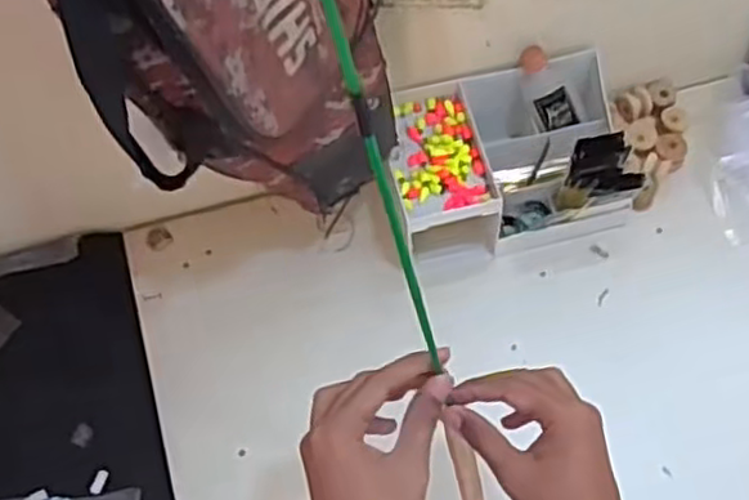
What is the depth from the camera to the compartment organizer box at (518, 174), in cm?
82.6
